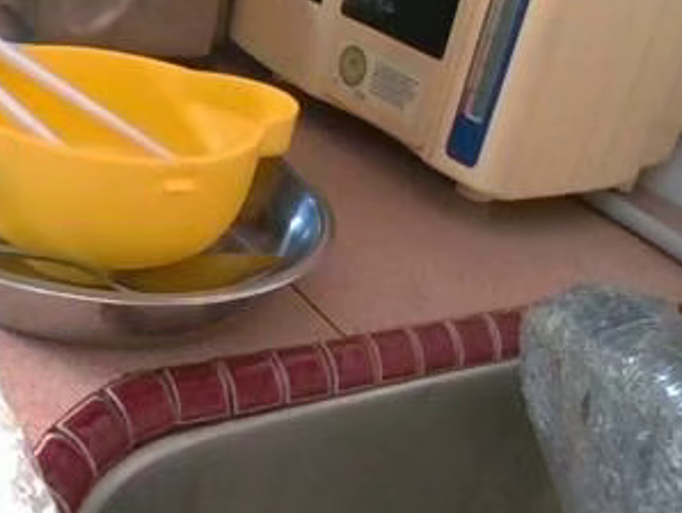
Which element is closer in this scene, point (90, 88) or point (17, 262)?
point (17, 262)

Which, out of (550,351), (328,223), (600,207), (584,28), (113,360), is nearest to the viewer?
(550,351)

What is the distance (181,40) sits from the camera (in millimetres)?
514

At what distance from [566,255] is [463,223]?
48 millimetres

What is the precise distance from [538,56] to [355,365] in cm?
15.4

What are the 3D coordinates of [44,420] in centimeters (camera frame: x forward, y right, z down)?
(24.2, -8.1, 4.5)

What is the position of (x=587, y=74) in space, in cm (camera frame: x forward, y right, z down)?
(40.1, 10.2, -7.6)

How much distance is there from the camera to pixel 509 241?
422 mm

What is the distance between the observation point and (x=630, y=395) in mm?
80

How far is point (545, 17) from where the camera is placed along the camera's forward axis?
37.5 centimetres

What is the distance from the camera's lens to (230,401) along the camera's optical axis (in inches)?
11.14

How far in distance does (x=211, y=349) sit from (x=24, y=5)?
303 millimetres

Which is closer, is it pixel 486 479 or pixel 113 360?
pixel 113 360

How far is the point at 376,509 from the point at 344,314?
80mm

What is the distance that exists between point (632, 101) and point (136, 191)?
256 millimetres

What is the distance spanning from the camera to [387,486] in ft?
1.146

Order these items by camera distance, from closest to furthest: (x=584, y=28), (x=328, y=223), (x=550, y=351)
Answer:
(x=550, y=351), (x=328, y=223), (x=584, y=28)

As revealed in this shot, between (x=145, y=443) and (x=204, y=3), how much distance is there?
318mm

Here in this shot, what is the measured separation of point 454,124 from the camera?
411 millimetres

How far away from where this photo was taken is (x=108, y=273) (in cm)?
28.5

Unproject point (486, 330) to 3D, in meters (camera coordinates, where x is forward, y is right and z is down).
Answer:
(0.353, 0.054, 0.028)

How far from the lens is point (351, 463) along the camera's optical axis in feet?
1.078

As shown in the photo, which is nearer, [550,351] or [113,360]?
[550,351]
